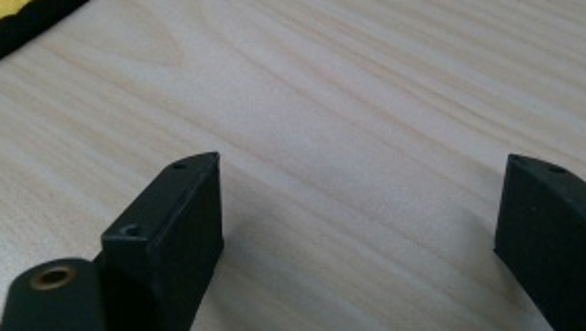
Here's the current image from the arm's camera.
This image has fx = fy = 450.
Prompt: What's the distance to point 110,212 from the camera position?
Response: 11.3 cm

Prompt: Checking: how far is point 327,27 from my camera right now?
Response: 14.1 cm

Prompt: Of point 239,223 and point 247,54, which has the smaller depth?
Response: Point 239,223

Prompt: Tell me the distance from the viewpoint to point 445,323.
Response: 9.6 cm

Prompt: Work out how far point 342,132 is from the camera's viewpoint.
Response: 12.1 cm

